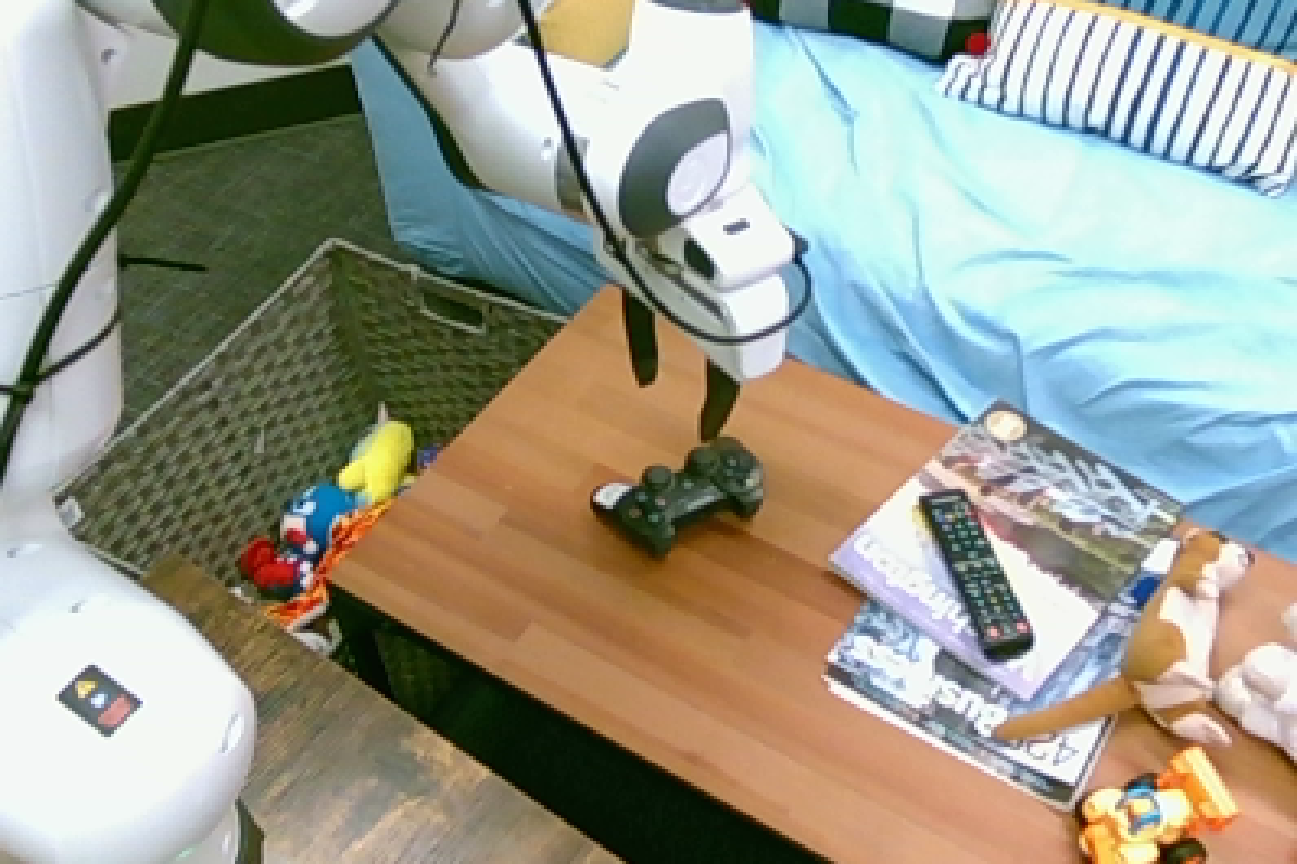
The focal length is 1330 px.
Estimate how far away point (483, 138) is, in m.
0.854
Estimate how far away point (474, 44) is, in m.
0.637
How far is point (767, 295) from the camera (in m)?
0.942
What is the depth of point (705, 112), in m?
0.846
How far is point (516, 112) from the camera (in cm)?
84.7
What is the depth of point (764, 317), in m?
0.946
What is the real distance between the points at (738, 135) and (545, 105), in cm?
14.3
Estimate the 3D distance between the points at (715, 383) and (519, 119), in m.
0.275
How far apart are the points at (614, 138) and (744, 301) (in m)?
0.170
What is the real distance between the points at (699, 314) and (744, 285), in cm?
6.5
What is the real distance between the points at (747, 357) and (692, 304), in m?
0.067
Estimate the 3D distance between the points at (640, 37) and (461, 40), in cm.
24.6
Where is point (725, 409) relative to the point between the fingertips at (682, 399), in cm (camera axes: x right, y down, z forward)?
3.3, 0.8, -4.7
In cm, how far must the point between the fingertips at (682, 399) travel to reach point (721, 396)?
7.1
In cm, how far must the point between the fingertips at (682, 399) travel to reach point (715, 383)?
8.2
